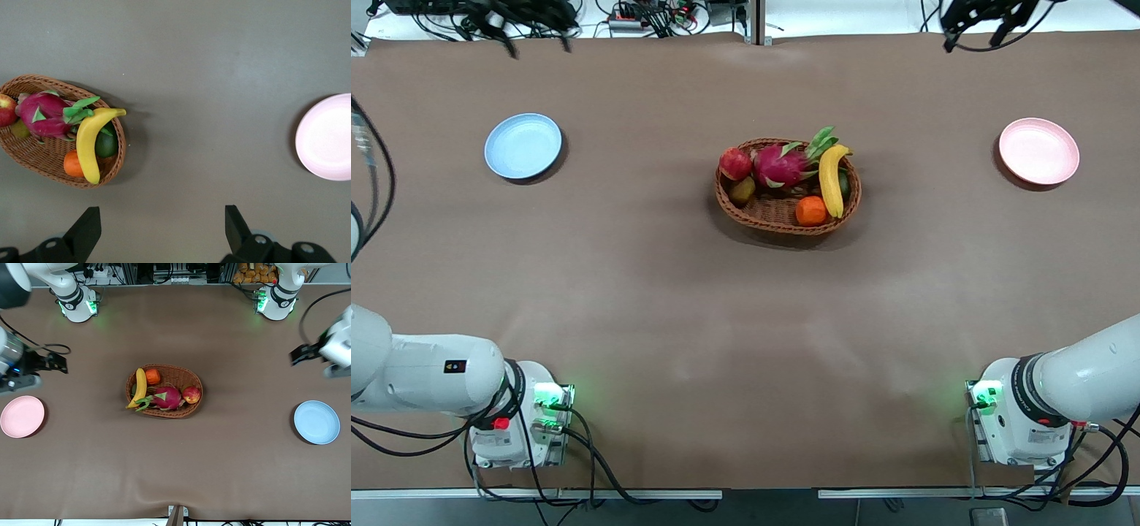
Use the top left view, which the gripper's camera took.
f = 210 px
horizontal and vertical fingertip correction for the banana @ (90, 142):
left by 0.168 m, then up by 0.006 m
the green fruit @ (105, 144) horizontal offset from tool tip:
left by 0.146 m
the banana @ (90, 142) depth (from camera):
0.446 m
